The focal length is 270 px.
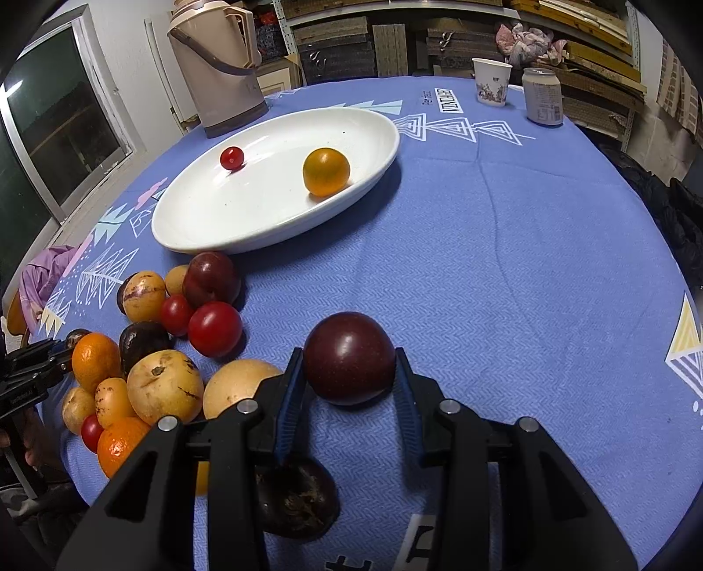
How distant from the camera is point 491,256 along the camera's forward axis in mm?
156

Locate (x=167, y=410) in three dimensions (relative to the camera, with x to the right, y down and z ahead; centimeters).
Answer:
(-9.0, 6.0, 10.3)

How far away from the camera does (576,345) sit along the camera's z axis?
109 millimetres

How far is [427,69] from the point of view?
1180 mm

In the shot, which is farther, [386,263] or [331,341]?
[386,263]

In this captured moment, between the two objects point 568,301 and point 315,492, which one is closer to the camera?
point 315,492

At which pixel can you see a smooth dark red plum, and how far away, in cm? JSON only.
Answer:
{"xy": [349, 357], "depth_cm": 10.0}

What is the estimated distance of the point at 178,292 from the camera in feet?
0.545

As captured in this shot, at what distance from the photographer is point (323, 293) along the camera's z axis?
0.536ft

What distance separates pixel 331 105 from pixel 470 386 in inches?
19.71

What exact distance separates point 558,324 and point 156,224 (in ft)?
1.063

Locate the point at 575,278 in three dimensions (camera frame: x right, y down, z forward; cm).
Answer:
(15.1, -0.7, 13.1)

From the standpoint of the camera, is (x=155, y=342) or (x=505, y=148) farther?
(x=505, y=148)

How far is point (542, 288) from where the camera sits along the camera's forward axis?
0.134 metres

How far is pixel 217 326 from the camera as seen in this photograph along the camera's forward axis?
5.24 inches

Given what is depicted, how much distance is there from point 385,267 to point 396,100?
1.279ft

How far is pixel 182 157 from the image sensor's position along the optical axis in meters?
0.447

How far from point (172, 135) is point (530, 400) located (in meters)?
1.812
